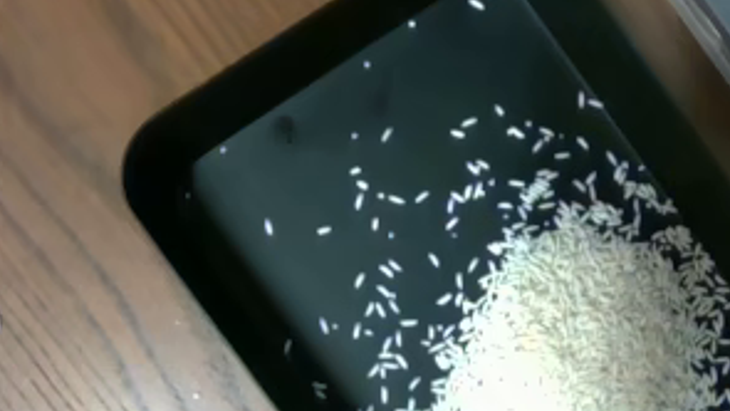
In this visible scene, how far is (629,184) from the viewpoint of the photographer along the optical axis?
12.95 inches

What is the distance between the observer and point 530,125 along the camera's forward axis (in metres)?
0.333

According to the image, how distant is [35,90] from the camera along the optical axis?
0.340 metres

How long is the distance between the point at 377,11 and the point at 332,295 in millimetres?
116

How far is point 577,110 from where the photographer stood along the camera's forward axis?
0.333 metres

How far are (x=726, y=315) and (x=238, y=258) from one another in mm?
203

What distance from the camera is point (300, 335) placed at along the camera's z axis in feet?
1.064

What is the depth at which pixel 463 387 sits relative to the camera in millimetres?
320

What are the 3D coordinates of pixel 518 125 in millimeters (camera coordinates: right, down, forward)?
(65, -33, 333)

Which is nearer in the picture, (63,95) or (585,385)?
(585,385)

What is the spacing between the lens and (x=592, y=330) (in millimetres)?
321

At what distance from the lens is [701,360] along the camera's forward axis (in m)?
0.319

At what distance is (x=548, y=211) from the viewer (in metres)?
0.328

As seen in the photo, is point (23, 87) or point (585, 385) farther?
point (23, 87)

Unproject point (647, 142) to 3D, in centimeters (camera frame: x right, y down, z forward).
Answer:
(11.9, -2.7, 32.7)

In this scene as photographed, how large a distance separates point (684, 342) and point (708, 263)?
0.036 metres

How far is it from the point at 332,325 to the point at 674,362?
142mm

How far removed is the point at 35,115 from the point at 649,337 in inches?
10.31

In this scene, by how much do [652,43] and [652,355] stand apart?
0.438 ft

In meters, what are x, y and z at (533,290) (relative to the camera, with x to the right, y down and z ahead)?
(0.070, 0.035, 0.324)
